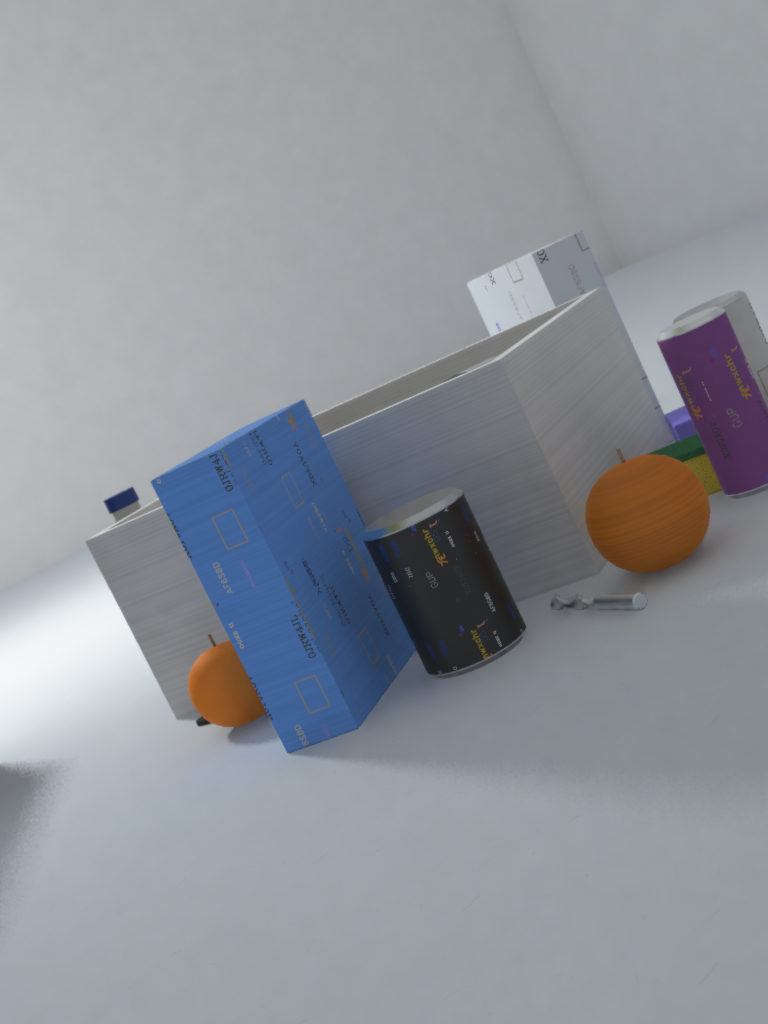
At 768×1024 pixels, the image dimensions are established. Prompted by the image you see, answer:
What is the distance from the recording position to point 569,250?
1349 mm

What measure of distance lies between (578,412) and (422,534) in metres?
0.243

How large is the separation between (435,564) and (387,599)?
132 mm

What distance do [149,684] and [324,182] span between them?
9.767ft

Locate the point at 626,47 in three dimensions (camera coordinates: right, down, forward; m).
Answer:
(0.714, -1.368, 4.205)

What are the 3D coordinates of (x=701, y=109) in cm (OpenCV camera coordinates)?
(90.8, -115.1, 408.3)

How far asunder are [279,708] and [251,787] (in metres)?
0.056

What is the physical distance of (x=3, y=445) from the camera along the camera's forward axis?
3.677m

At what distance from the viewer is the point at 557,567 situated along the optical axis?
3.396 feet

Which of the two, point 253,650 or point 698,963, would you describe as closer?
point 698,963

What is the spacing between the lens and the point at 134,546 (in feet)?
3.836

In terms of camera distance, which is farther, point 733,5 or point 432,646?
point 733,5

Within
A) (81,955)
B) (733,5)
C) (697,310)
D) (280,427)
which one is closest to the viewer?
(81,955)

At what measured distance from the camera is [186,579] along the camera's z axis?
3.806 feet

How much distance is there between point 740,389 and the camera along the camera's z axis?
40.22 inches

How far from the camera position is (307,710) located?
3.068 ft

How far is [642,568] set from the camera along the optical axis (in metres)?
0.941

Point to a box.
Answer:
(289, 574)
